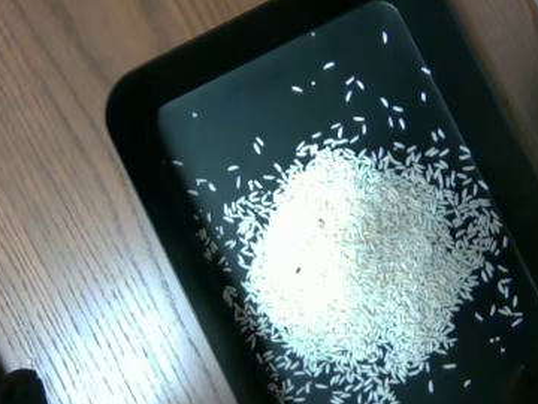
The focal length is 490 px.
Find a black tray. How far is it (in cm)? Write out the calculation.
Location: (205, 99)
Edges: (204, 333), (531, 171)
Span in pixels = √((531 - 204)² + (333 - 171)²) = 365 px
Real span ≈ 20.0 cm
Distance from the camera = focal length · real span / span in pixels = 490 · 20.0 / 365 = 26.8 cm
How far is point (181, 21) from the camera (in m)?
0.291
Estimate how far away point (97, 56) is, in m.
0.295
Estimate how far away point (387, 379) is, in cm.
28.2
